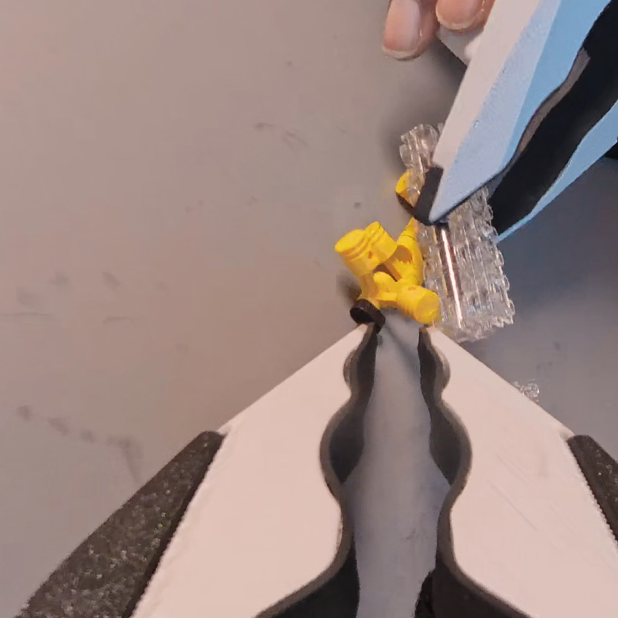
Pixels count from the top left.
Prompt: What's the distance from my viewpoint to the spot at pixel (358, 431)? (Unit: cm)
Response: It's 10.3 centimeters away.

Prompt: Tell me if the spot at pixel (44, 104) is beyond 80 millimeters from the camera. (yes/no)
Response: yes

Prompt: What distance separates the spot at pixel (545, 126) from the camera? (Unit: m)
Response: Roughly 0.166 meters from the viewpoint.

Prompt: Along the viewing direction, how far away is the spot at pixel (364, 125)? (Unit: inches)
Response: Around 7.4 inches.

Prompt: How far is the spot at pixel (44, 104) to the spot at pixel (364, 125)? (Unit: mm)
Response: It's about 95 millimeters.

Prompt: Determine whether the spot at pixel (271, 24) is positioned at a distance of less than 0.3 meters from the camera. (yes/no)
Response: yes

